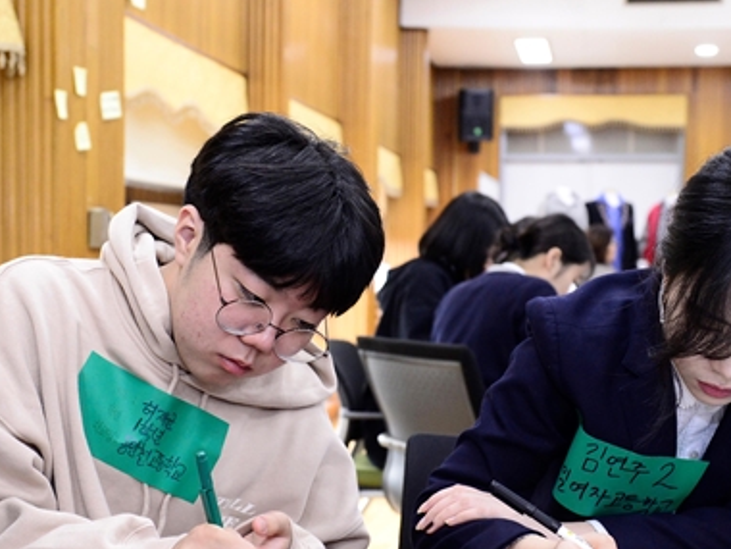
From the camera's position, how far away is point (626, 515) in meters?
1.68

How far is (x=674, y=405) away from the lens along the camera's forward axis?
1656mm

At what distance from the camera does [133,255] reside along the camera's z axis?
172cm

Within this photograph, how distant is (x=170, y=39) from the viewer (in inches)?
187

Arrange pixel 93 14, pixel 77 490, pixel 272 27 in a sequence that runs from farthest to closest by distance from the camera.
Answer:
pixel 272 27 → pixel 93 14 → pixel 77 490

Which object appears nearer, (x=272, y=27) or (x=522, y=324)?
(x=522, y=324)

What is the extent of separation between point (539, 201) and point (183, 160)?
703 cm

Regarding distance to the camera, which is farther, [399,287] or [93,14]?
[399,287]

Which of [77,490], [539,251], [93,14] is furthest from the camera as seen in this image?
[539,251]

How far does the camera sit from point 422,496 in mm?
1752

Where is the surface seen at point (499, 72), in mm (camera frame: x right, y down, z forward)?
(1288, -1947, 11647)

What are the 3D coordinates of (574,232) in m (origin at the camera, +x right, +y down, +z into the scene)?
(0.80, -0.16, 4.62)

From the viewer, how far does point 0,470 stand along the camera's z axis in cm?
147

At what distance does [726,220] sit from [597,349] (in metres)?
0.26

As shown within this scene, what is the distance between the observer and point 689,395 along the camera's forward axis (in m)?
1.70

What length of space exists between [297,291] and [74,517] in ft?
1.33

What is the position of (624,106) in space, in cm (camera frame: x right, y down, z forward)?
(246, -159, 1149)

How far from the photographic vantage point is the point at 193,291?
1614 mm

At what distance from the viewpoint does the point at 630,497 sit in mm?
1693

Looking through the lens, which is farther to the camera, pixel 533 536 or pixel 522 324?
pixel 522 324

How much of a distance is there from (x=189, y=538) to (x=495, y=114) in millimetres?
10611

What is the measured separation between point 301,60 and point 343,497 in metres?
5.00

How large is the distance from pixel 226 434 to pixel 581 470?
511mm
